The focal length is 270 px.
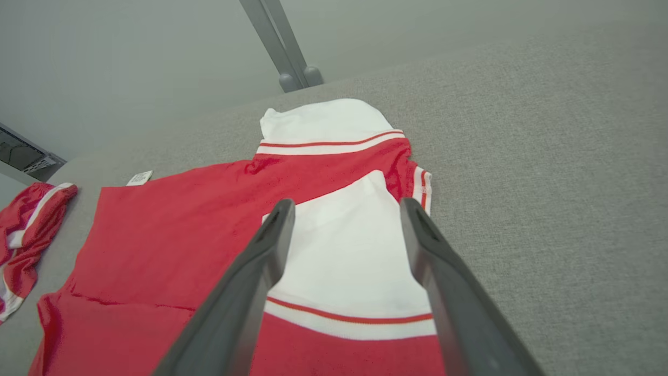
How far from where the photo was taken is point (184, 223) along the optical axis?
29.7 cm

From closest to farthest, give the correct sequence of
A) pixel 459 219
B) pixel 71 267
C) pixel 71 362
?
pixel 459 219
pixel 71 362
pixel 71 267

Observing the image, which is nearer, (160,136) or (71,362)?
(71,362)

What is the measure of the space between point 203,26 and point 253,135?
0.407 metres

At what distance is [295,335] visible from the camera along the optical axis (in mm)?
193

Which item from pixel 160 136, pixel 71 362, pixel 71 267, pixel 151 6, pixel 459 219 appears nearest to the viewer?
pixel 459 219

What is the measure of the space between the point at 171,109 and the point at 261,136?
1.976ft

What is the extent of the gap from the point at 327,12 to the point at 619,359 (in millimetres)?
644

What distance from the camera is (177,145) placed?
40.3 cm

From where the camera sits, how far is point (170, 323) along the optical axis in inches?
9.06

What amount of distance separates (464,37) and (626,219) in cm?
53.9

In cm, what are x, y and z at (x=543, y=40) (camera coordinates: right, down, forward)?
(25.3, -17.8, 31.0)

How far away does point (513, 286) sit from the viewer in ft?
0.593

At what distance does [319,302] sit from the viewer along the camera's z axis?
0.640 feet

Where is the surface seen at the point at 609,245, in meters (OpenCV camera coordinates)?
(0.191, 0.040, 0.176)

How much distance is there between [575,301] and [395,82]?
0.928 feet

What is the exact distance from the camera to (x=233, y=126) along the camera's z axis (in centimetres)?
38.9

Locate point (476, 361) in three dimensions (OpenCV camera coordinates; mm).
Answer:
(30, 37, 55)

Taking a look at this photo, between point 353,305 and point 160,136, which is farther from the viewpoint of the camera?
point 160,136

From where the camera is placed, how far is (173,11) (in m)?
0.556

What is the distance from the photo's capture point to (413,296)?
181 millimetres

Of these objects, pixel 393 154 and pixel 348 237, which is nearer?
pixel 348 237

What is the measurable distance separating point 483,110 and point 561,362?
0.217 meters
